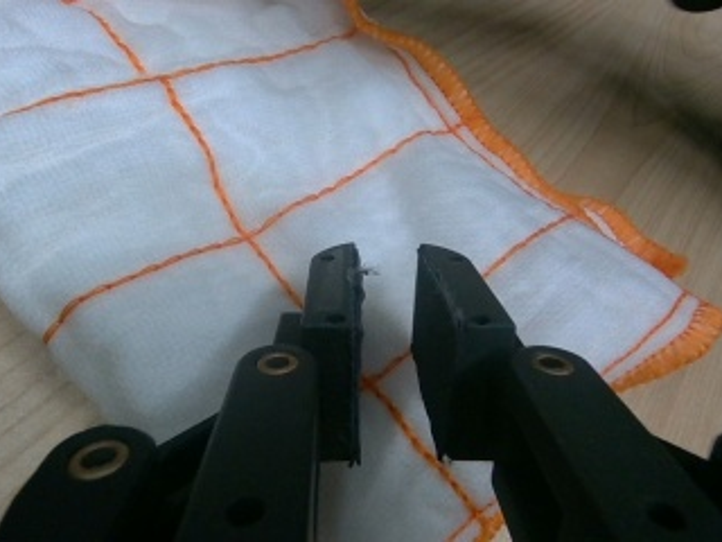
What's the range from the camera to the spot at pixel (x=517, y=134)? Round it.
Approx. 17 centimetres
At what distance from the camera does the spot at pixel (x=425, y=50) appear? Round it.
Approx. 17 centimetres
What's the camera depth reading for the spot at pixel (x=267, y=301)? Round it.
Approx. 10 centimetres
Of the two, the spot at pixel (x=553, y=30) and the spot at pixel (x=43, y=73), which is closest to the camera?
The spot at pixel (x=43, y=73)
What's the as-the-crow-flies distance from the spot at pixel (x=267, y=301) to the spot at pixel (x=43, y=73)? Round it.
Approx. 8 centimetres
